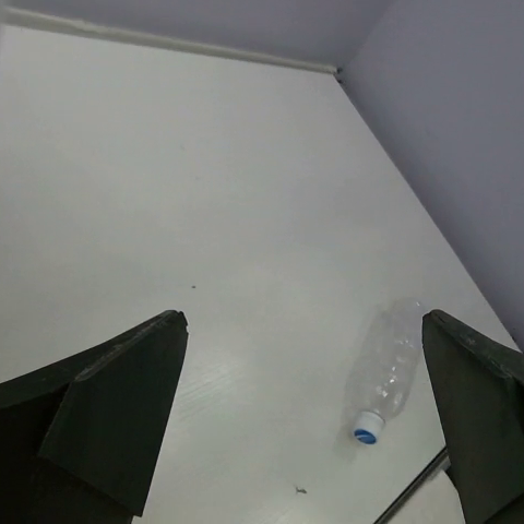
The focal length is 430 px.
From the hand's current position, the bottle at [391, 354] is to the right.
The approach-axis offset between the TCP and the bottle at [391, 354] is 17.8cm.
